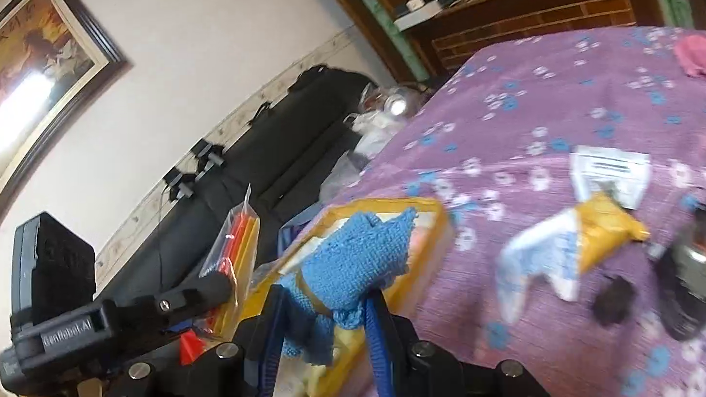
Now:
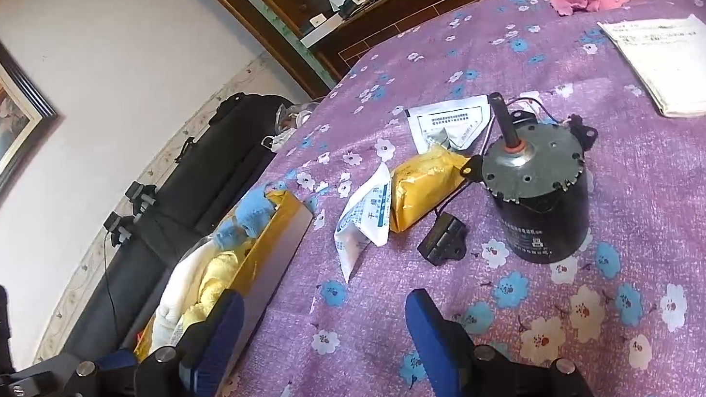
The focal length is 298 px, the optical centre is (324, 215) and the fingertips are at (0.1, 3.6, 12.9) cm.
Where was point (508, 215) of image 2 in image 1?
[680, 299]
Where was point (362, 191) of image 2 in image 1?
[542, 230]
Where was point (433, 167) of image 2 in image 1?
[612, 224]
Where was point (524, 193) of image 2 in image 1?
[704, 288]
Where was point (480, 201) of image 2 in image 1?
[641, 267]
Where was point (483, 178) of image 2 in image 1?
[672, 260]
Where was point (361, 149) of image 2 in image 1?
[517, 171]
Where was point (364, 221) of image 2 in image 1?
[554, 270]
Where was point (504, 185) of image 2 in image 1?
[694, 279]
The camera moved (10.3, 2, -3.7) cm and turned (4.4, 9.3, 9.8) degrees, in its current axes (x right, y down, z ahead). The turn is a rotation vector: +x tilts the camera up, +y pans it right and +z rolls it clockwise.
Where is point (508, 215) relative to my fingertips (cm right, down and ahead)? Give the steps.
In image 1: (680, 299)
Lens distortion: too large to triangulate
Depth by eye ≈ 12.7 cm
Right of the camera ≈ 9.1 cm
Down from the camera ≈ 0.0 cm
Offset = (right, down, depth) - fingertips = (9.1, 0.0, 12.7) - (0.1, 3.6, 12.9) = (9.0, -3.6, -0.2) cm
Between the fingers? no
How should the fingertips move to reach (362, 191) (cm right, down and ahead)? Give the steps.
In image 1: (542, 230)
Lens distortion: too large to triangulate
Depth by eye ≈ 23.8 cm
Right of the camera = (x - centre x) * depth / focal length = (362 - 324) * 23.8 / 298 = 3.0 cm
Down from the camera = (y - centre y) * depth / focal length = (191 - 215) * 23.8 / 298 = -1.9 cm
Offset = (right, down, depth) - fingertips = (3.0, -1.9, 23.8) - (0.1, 3.6, 12.9) = (2.9, -5.5, 10.9) cm
Between the fingers? no
